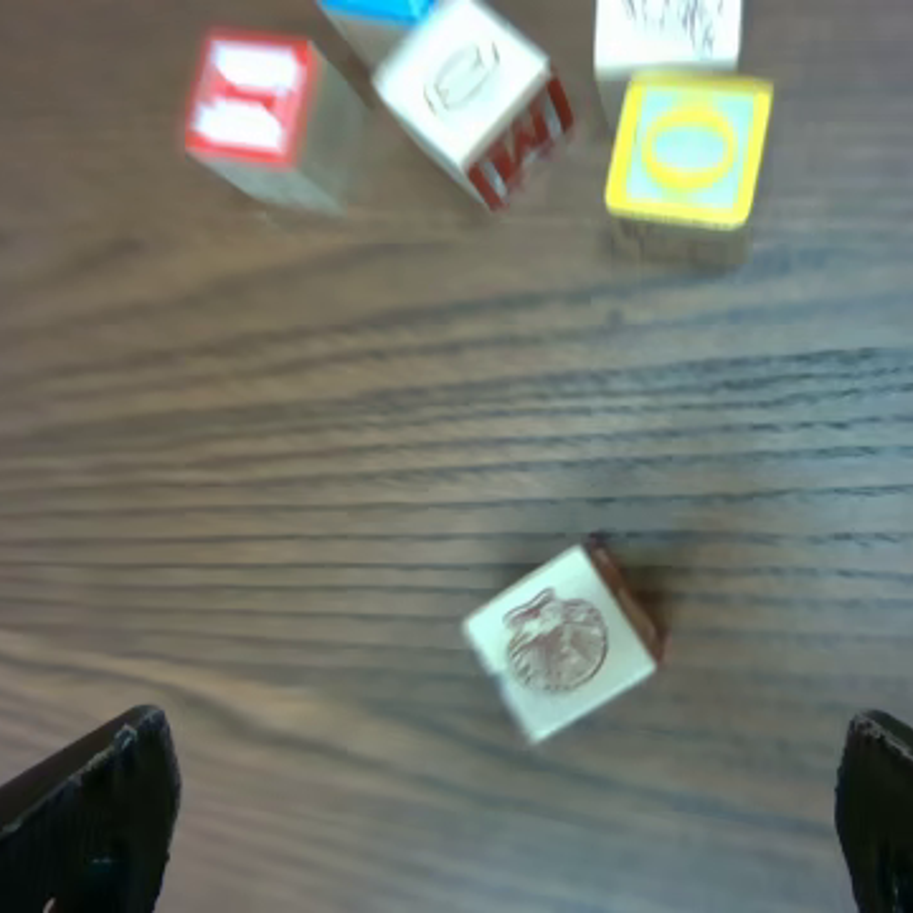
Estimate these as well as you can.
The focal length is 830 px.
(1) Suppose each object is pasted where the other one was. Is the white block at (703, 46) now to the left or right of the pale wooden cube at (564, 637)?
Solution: left
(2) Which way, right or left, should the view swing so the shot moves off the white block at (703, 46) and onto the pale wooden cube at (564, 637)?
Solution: left
